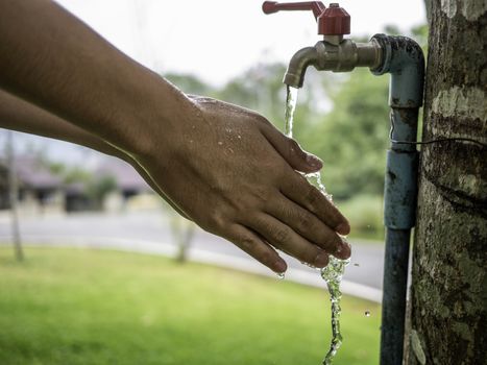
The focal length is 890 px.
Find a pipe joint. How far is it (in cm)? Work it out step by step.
Position in the image: (402, 70)
Endpoints: (393, 35), (411, 106)
Size in pixels = √((411 - 393)² + (106 - 35)²) = 73 px
Actual size ≈ 6.0 cm
Distance from the camera = focal length × actual size / size in pixels = 890 × 6.0 / 73 = 73.2 cm
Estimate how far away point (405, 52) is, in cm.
73.0
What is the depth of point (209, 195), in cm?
68.6
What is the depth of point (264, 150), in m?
0.701
